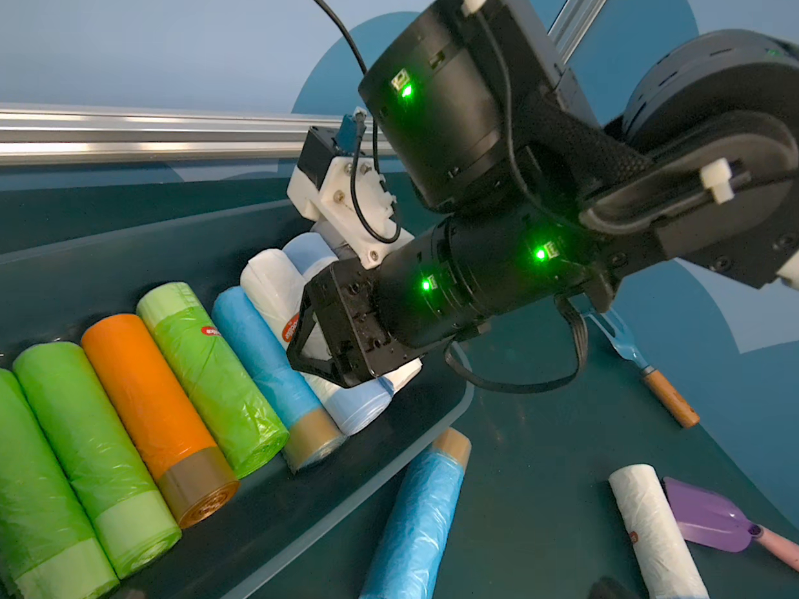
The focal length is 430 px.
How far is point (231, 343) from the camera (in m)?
0.342
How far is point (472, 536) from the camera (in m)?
0.367
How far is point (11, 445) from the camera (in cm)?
24.1
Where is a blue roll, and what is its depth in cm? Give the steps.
Pixel: (397, 592)
Endpoints: (389, 519), (447, 538)
Size in the image = √((447 − 389)² + (538 − 519)²) = 61 px
True size ≈ 4.3 cm
Distance from the camera = focal length × true size ÷ size in the image = 430 × 4.3 ÷ 61 = 30.3 cm
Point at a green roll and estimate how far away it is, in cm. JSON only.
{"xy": [118, 495], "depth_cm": 24.9}
